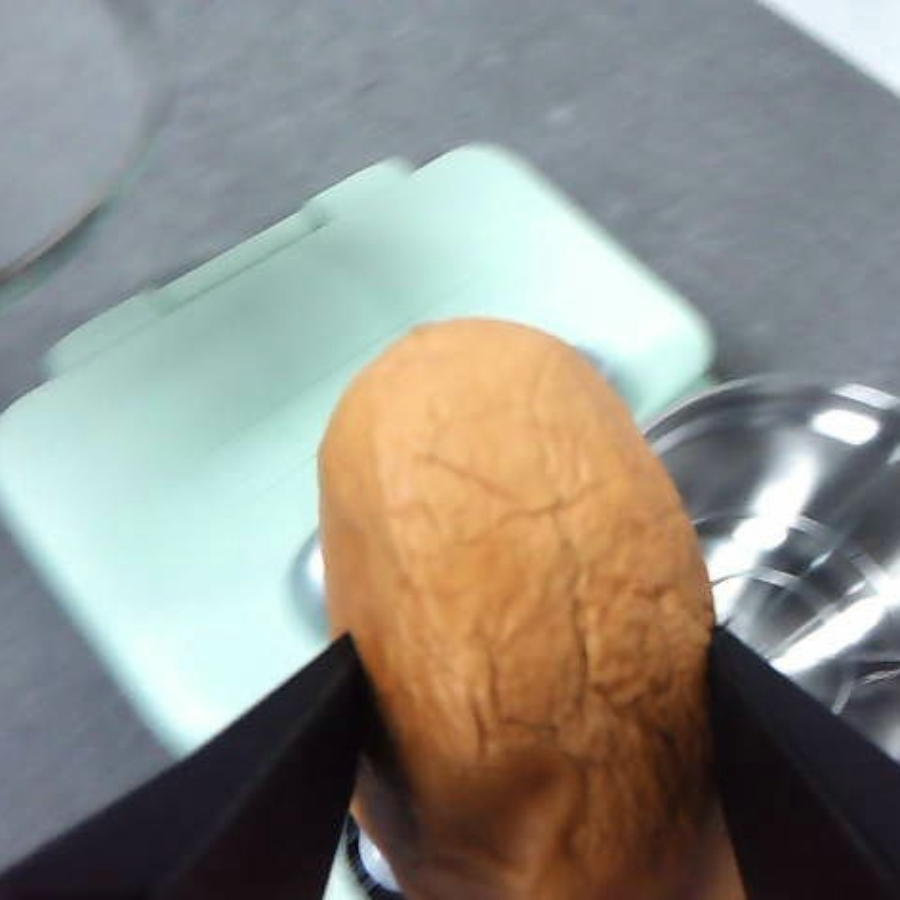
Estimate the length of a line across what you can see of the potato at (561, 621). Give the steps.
True size ≈ 4.8 cm
Opposite edges: (354, 646), (712, 603)
Size in the image = √((712 − 354)² + (646 − 603)²) = 361 px
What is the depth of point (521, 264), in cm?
37.5
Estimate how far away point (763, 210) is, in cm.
52.9
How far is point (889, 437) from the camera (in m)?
0.29
